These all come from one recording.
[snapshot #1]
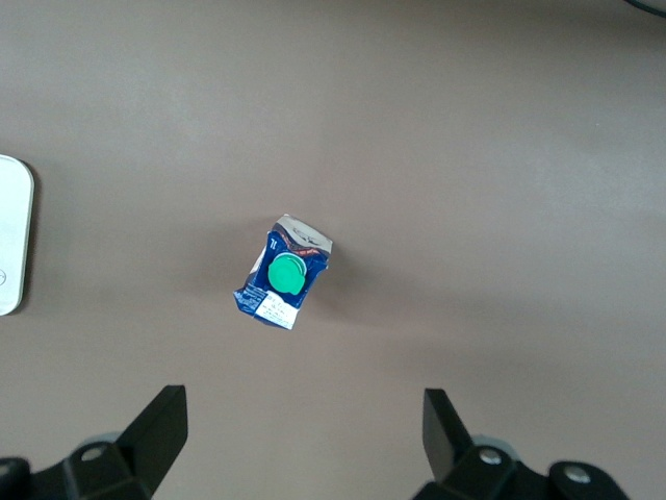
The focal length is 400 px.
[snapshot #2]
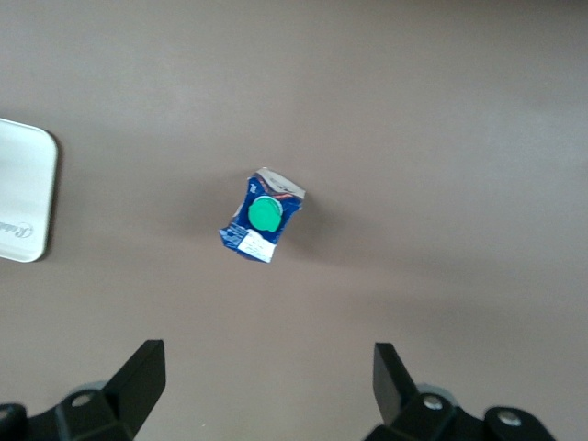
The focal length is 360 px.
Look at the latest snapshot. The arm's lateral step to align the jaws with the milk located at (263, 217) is 2.0 centimetres left.
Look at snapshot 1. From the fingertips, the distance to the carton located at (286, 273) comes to 19.4 centimetres.
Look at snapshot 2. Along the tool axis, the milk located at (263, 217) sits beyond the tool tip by 20.0 centimetres.
